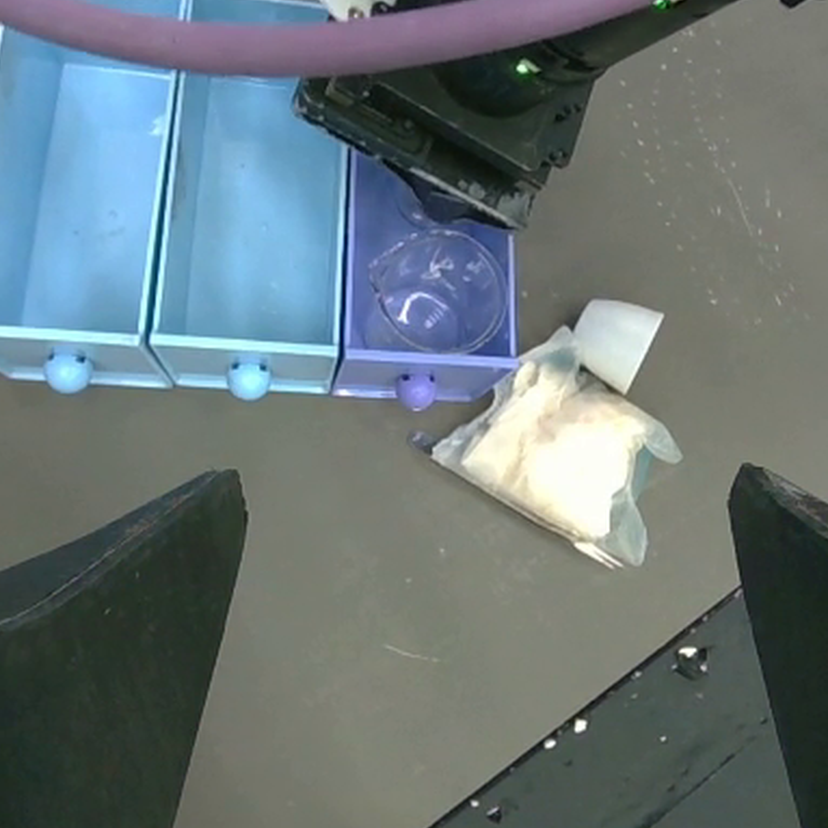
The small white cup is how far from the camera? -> ~423 millimetres
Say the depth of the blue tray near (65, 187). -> ~407 millimetres
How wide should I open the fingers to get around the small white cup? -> ~37 millimetres
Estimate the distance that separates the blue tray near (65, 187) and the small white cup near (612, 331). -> ~277 millimetres
